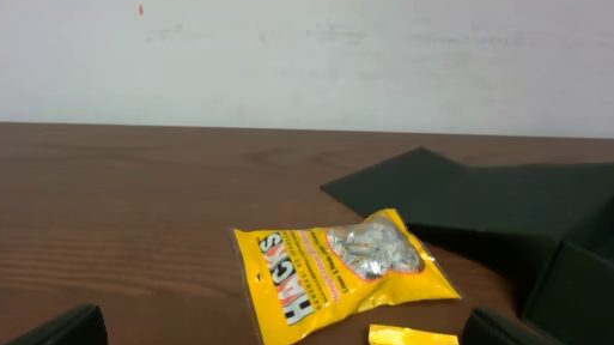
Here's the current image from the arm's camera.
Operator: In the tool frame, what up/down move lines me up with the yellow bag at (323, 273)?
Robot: The gripper should go 119 mm down.
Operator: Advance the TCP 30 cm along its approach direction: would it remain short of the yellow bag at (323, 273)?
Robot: no
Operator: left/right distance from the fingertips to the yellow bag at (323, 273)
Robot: Close to 33 mm right.
